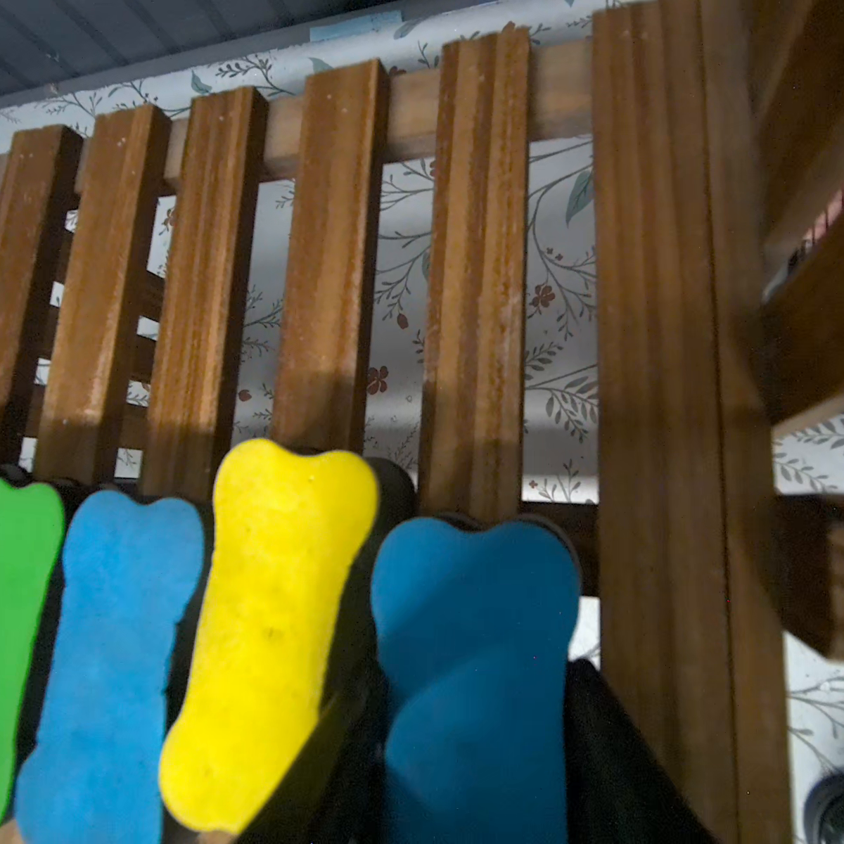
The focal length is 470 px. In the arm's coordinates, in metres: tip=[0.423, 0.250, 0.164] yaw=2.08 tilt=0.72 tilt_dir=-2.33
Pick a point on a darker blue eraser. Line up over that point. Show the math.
Darker blue eraser: pixel (476, 622)
Going straight down, the gripper lands at: (481, 683)
Error right in the image ~ 0.003 m
Error up in the image ~ 0.014 m
Image right, in the arm's axes = (cos(yaw), sin(yaw)) = (cos(2.08), sin(2.08)) = (-0.487, 0.873)
Image up, in the arm's axes = (-sin(yaw), cos(yaw)) = (-0.873, -0.487)
Move = error right * image right + error up * image up = 0.003 * (-0.487, 0.873) + 0.014 * (-0.873, -0.487) = (-0.014, -0.004) m
New position = tip + move = (0.423, 0.250) + (-0.014, -0.004) = (0.409, 0.246) m
Distance to move = sqrt((-0.014)**2 + (-0.004)**2) = 0.015 m
Lined up before the move (within 0.02 m)? 0.015 < 0.02, so yes
